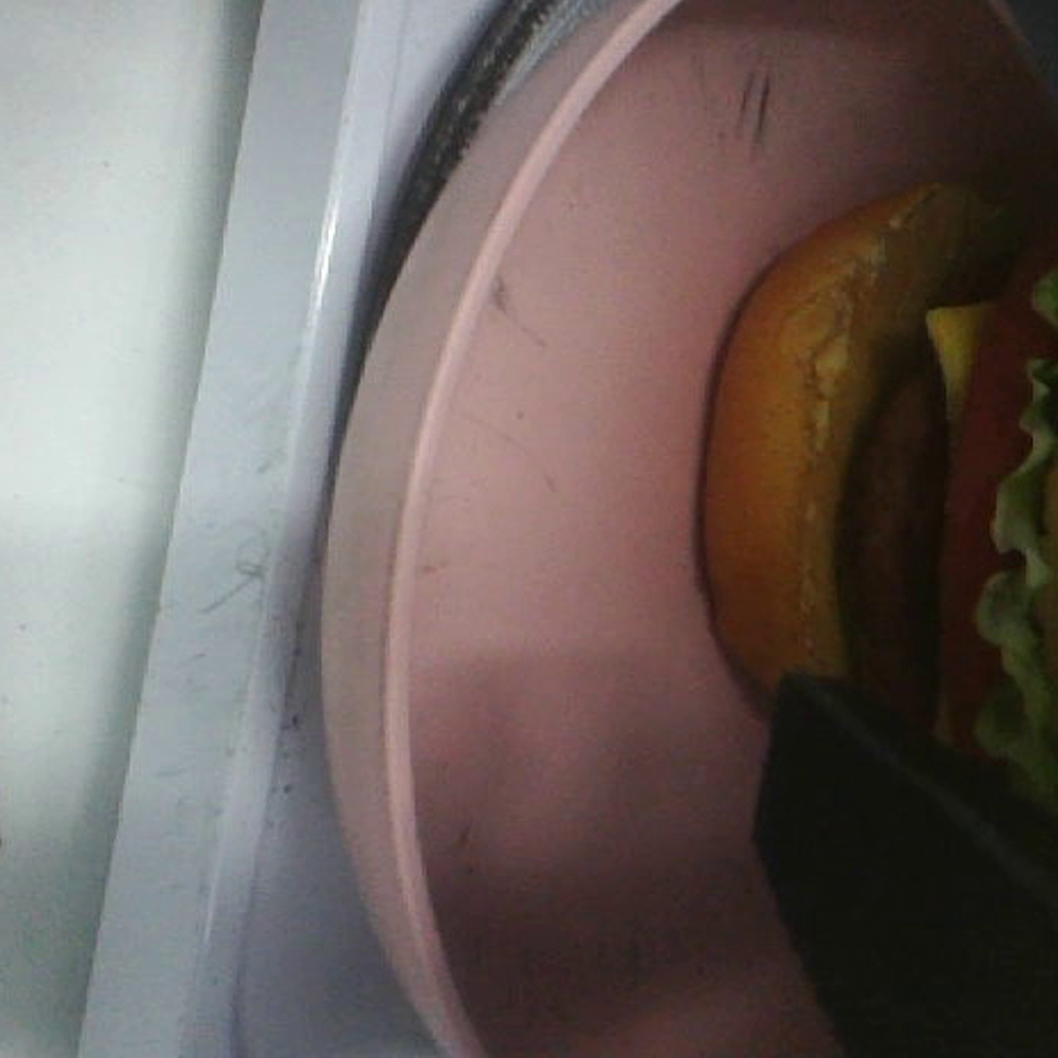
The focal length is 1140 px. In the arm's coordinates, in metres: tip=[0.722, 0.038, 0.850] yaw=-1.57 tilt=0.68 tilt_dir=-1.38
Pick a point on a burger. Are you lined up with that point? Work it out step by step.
Burger: at (879, 491)
Where the gripper would land if lowered straight down: (341, 739)
Gap right in the image ≈ 0.104 m
Gap up in the image ≈ 0.013 m
Image right, in the arm's axes = (cos(yaw), sin(yaw)) = (cos(-1.57), sin(-1.57)) = (0.001, -1.000)
Image up, in the arm's axes = (-sin(yaw), cos(yaw)) = (1.000, 0.001)
Move = gap right × image right + gap up × image up = 0.104 × (0.001, -1.000) + 0.013 × (1.000, 0.001) = (0.013, -0.104) m
Target = tip + move = (0.722, 0.038) + (0.013, -0.104) = (0.735, -0.066) m
Length of the move = √(0.013² + (-0.104)²) = 0.105 m
Lined up (within 0.02 m)? 0.105 ≥ 0.02, so no
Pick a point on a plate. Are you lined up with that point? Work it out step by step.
Plate: at (562, 650)
Where the gripper would land if lowered straight down: (341, 739)
Gap right in the image ≈ 0.069 m
Gap up in the image ≈ -0.016 m (measured in the arm's xy plane; from this camera angle, the point appears above the landing spot)
Image right, in the arm's axes = (cos(yaw), sin(yaw)) = (cos(-1.57), sin(-1.57)) = (0.001, -1.000)
Image up, in the arm's axes = (-sin(yaw), cos(yaw)) = (1.000, 0.001)
Move = gap right × image right + gap up × image up = 0.069 × (0.001, -1.000) + (-0.016) × (1.000, 0.001) = (-0.016, -0.069) m
Target = tip + move = (0.722, 0.038) + (-0.016, -0.069) = (0.706, -0.031) m
Length of the move = √((-0.016)² + (-0.069)²) = 0.071 m
Lined up (within 0.02 m)? 0.071 ≥ 0.02, so no
